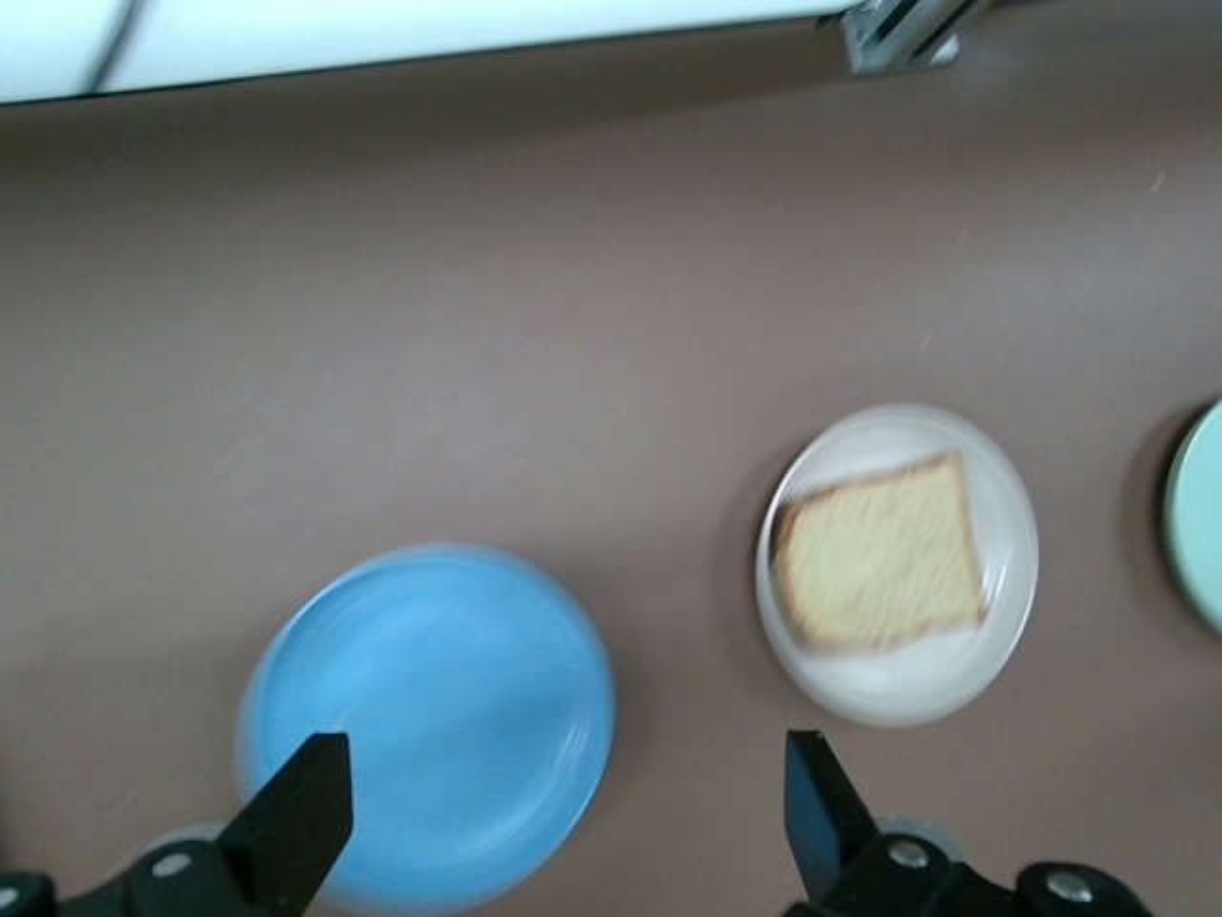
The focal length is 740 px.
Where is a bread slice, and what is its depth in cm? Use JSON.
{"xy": [875, 568], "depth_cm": 47.2}
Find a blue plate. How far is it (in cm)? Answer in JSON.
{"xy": [461, 667], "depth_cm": 43.2}
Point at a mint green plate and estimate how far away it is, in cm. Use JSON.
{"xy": [1194, 486], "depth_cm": 52.9}
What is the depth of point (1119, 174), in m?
0.54
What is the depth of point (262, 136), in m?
0.43
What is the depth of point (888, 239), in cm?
50.3
